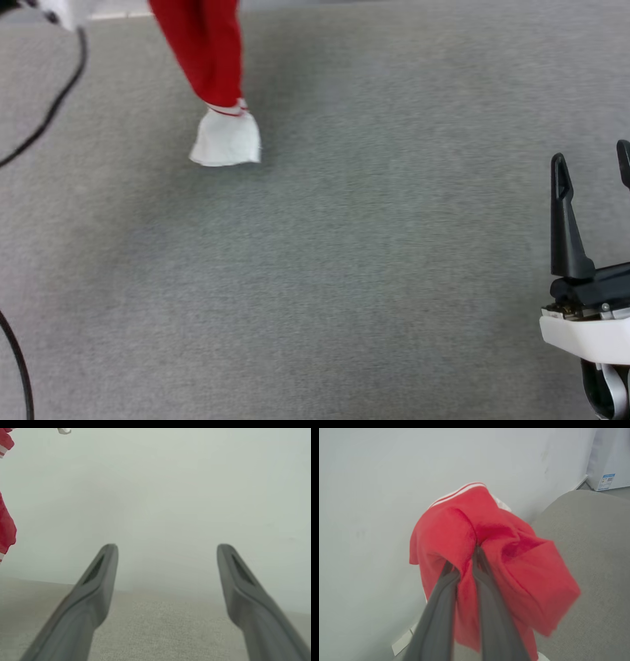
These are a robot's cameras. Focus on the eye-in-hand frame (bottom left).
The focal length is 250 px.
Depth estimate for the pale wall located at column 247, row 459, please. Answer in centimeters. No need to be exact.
49 centimeters.
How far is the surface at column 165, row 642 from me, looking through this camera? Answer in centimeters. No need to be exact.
31 centimeters.
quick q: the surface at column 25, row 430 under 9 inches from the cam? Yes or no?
No.
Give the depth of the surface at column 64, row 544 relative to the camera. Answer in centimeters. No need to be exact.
64 centimeters.
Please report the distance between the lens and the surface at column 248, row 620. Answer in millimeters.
77 millimeters.
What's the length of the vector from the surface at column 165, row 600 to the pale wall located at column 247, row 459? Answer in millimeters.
326 millimeters.
